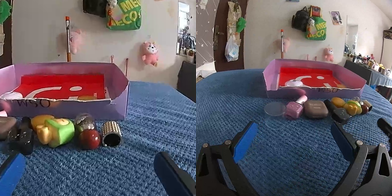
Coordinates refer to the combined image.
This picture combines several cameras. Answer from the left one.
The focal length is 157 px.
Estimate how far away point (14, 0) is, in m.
1.226
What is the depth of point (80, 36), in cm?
132.5
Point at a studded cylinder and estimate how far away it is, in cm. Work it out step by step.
Pixel: (112, 134)
Endpoints: (101, 135), (121, 133)
Span in pixels = √((121 − 101)² + (135 − 133)²) = 20 px
True span ≈ 2.4 cm
Depth = focal length × true span / span in pixels = 157 × 2.4 / 20 = 18.8 cm
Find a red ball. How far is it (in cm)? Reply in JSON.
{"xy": [90, 139], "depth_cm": 18.3}
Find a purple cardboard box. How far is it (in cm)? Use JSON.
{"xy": [121, 104], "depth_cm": 24.8}
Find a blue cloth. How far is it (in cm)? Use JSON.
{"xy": [139, 177], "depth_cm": 14.5}
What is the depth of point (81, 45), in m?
1.416
